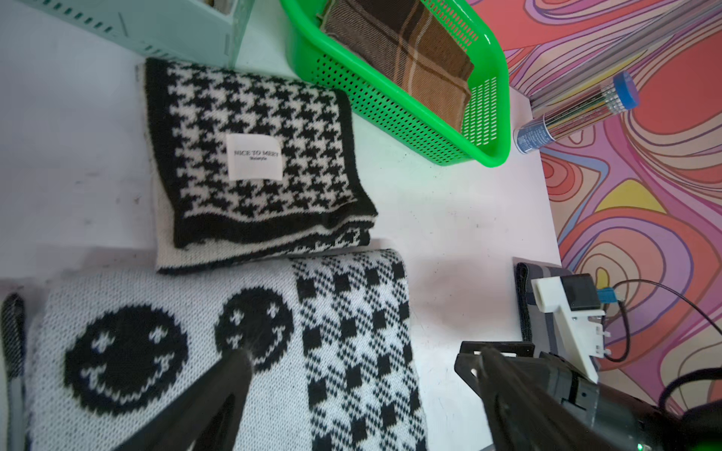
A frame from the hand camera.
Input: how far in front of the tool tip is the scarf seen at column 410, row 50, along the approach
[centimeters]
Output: 41.0cm
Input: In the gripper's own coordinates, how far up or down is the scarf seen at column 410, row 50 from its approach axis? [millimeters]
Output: up: 135mm
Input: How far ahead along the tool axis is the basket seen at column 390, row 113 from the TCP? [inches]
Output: 11.9in
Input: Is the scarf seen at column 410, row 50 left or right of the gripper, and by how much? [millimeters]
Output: right: 79mm
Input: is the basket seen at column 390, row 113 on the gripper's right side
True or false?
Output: true
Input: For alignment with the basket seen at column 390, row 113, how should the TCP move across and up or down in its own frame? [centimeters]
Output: right: 4.0cm; up: 5.7cm
